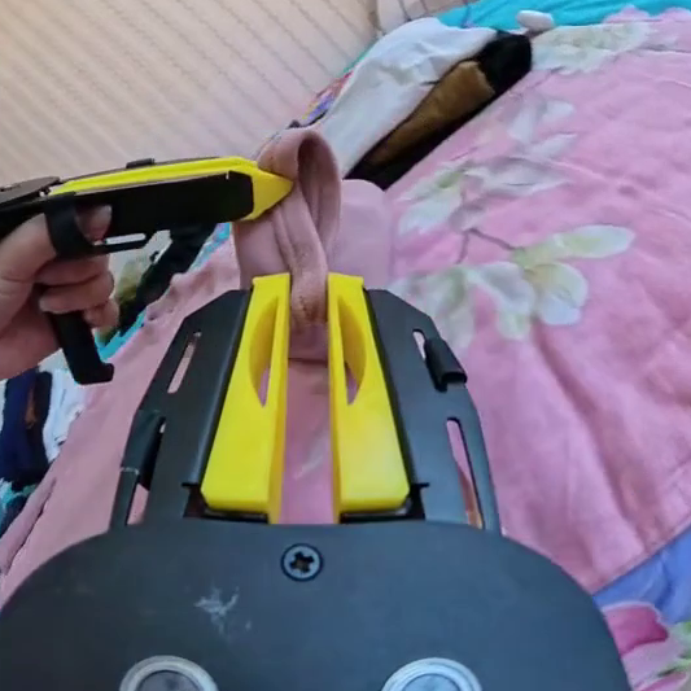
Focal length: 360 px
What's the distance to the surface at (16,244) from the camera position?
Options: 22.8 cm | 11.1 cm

11.1 cm

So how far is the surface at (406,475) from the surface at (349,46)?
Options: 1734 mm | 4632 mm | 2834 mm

1734 mm

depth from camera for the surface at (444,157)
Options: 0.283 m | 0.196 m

0.283 m

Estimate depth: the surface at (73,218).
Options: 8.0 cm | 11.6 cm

11.6 cm

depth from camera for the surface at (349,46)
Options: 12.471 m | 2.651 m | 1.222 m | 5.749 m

1.222 m

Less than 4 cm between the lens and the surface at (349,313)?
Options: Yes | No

No

